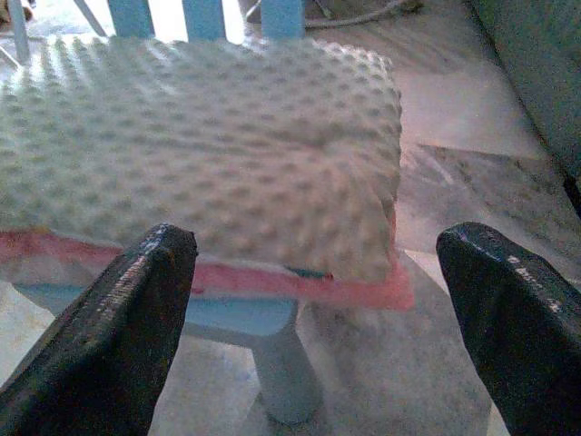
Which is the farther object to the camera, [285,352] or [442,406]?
[442,406]

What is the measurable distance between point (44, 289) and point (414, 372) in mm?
490

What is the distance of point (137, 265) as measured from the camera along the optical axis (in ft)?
0.237

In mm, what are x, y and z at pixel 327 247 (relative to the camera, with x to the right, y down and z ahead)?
(22, 20, 222)

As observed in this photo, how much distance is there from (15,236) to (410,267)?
0.574m

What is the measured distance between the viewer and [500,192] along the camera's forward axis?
0.747 m

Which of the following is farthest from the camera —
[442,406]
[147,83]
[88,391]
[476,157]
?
[476,157]

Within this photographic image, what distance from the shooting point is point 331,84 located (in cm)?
29.2

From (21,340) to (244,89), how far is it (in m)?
0.603

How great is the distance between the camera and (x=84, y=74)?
31.8 cm

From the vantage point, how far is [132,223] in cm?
23.6

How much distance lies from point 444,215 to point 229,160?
582 mm

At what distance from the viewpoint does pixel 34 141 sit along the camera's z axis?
0.268m

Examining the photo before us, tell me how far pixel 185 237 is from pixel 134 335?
3.2 cm

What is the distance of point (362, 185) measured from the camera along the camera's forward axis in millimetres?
234

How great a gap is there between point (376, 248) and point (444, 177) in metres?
0.630

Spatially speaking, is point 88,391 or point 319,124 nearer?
point 88,391

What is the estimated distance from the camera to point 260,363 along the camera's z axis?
426mm

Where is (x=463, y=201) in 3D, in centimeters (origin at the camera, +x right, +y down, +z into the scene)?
(34.8, -2.8, 73.9)

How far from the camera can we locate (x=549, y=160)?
787 millimetres

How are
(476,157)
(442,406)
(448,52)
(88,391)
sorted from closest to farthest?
(88,391), (442,406), (476,157), (448,52)

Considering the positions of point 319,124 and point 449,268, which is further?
point 319,124

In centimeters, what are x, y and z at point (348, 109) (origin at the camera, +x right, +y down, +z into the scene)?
(4.3, -7.9, 27.4)
